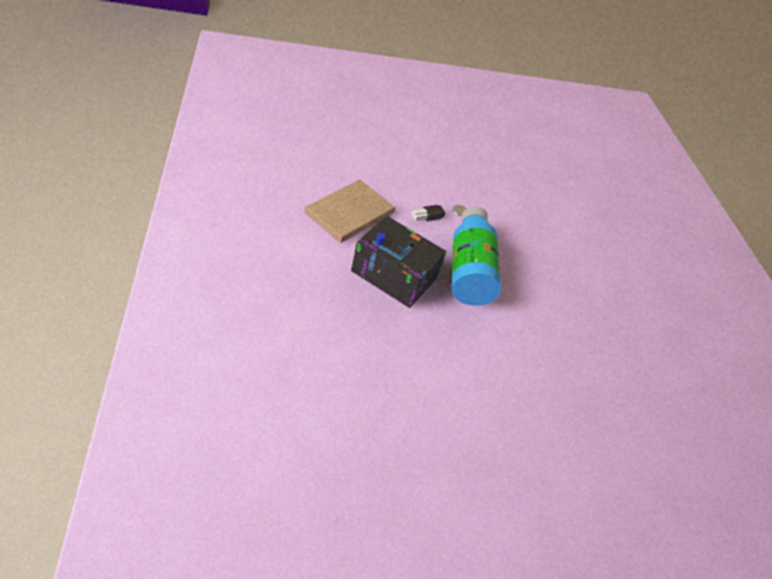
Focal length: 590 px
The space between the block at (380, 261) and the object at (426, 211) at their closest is 2 inches.
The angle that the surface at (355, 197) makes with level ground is 0°.
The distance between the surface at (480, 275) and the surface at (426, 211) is 5 inches.
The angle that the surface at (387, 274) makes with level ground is 90°.
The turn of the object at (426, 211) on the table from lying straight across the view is 23°.
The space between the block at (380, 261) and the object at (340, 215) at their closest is 1 inch.
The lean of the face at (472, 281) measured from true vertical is 0°.
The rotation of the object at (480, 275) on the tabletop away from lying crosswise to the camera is 85°.
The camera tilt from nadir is 42°.
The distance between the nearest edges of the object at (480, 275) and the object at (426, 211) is 1 inch.
